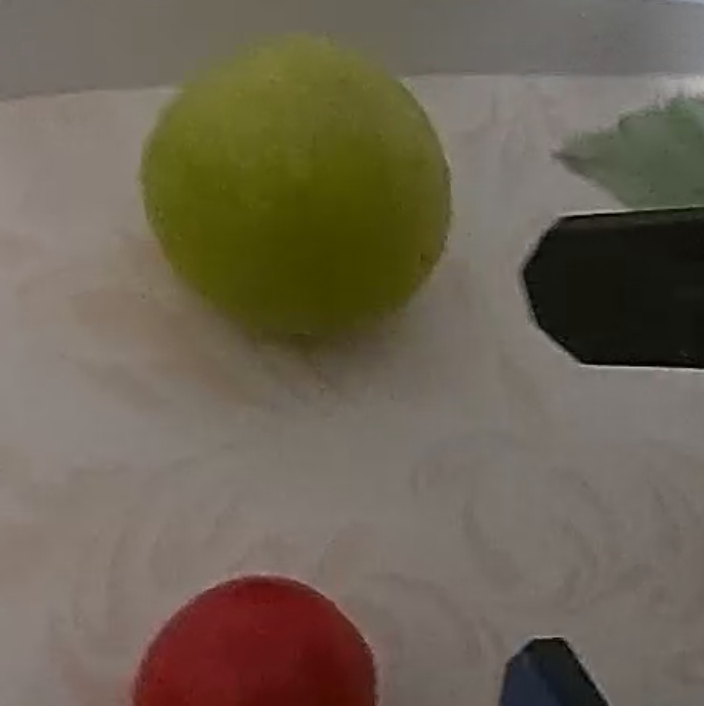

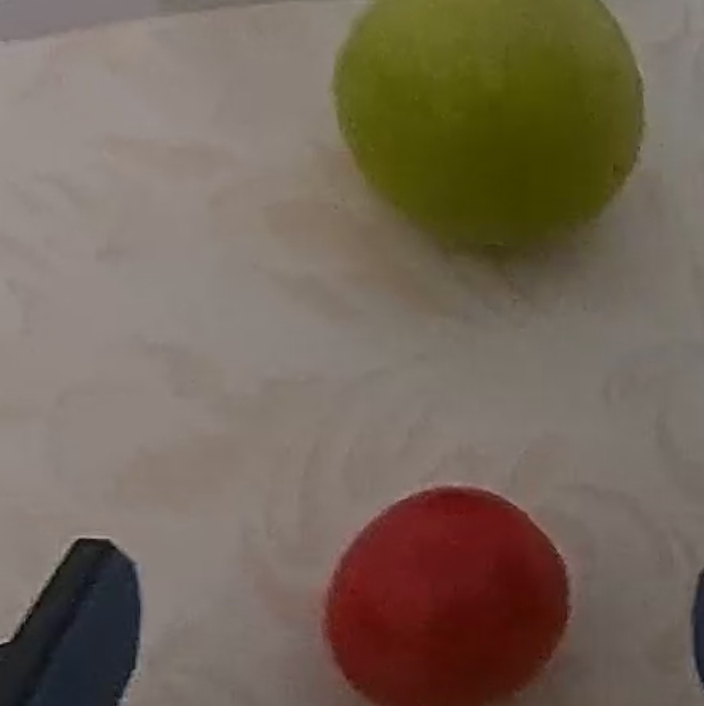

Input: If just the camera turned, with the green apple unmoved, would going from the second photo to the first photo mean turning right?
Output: yes
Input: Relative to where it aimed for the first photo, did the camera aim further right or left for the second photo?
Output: left
